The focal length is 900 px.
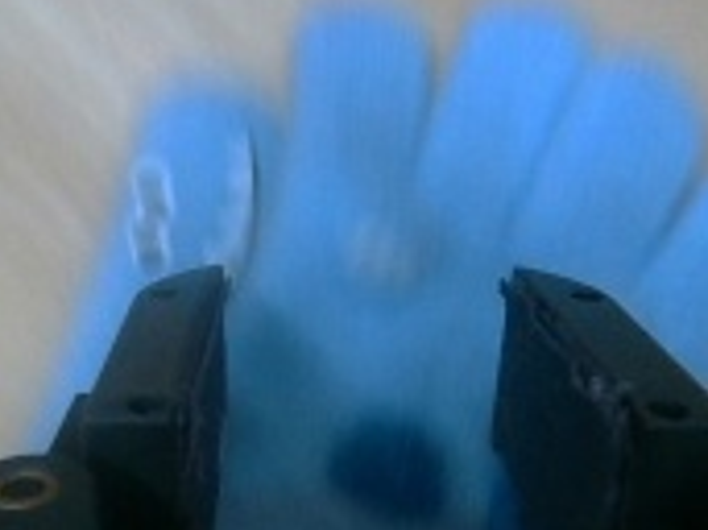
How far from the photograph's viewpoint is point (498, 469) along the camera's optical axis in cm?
9.5

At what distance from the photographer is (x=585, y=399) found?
0.254ft

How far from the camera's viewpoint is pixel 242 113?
0.133 meters

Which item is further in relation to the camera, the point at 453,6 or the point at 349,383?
the point at 453,6

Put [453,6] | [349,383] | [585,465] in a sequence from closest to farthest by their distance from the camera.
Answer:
[585,465], [349,383], [453,6]

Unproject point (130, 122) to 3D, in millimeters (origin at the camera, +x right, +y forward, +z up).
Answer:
(-33, 133, 21)

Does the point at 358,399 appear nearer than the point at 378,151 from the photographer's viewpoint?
Yes

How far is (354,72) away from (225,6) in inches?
1.08

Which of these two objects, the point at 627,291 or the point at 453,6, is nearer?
the point at 627,291

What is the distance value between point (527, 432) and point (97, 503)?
0.141ft

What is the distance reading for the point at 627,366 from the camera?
7.8cm

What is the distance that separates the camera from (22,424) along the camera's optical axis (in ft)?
0.373

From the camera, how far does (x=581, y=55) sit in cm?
13.3

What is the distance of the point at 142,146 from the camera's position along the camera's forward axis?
0.430ft

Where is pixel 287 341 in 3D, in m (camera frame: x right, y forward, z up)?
(-0.008, 0.103, -0.009)

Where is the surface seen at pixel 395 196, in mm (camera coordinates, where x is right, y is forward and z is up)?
(5, 123, 9)

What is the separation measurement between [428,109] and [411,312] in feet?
0.128

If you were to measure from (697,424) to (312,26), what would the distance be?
0.086 metres

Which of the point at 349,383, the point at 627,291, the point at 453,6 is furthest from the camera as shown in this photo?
the point at 453,6

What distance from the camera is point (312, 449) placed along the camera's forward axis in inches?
3.73

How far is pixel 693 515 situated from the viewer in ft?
0.239

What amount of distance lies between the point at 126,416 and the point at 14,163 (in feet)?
0.233

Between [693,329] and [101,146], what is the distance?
8.5 cm
